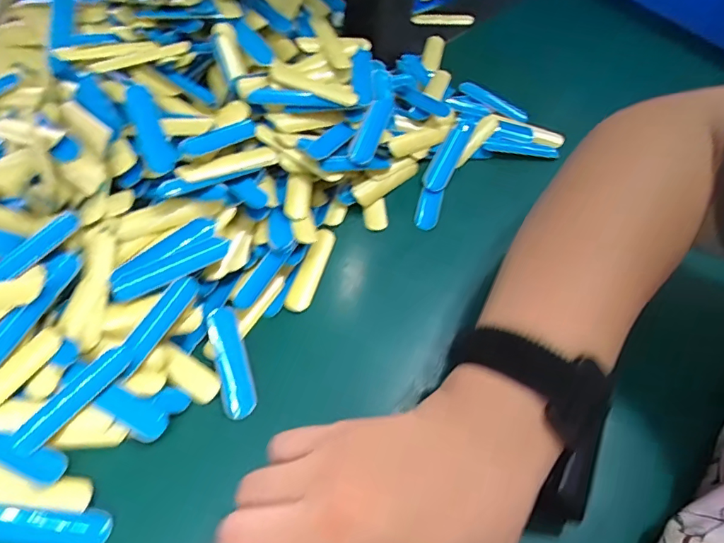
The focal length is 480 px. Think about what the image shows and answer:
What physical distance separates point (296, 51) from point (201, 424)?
0.862ft

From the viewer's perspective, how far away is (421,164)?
367mm

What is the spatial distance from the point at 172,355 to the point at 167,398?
0.023 metres

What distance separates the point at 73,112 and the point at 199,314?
5.88 inches

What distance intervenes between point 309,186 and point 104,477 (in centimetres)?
19.8

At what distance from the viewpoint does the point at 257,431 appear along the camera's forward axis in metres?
0.253

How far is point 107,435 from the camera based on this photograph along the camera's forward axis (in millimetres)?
238

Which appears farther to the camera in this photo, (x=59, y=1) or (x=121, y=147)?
(x=59, y=1)

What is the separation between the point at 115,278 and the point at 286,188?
0.381 ft

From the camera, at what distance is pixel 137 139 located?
281 millimetres

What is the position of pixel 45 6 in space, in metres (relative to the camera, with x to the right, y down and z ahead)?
(-0.218, -0.182, 0.331)

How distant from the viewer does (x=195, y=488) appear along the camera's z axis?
238mm

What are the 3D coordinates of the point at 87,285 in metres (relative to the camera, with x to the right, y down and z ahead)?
(-0.146, 0.008, 0.255)

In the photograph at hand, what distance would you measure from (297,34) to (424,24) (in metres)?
0.192

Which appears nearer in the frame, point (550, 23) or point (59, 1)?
point (59, 1)

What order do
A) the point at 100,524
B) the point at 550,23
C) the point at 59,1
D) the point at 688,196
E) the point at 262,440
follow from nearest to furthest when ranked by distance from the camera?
the point at 100,524
the point at 262,440
the point at 688,196
the point at 59,1
the point at 550,23

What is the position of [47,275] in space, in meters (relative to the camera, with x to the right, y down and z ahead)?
(-0.164, 0.002, 0.250)

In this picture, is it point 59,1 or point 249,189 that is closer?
point 249,189

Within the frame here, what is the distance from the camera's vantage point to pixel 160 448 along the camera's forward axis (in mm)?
242

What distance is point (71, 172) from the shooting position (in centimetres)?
27.1

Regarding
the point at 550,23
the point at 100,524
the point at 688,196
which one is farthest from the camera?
the point at 550,23

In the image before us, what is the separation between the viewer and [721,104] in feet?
0.840

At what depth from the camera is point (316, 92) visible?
1.111 feet
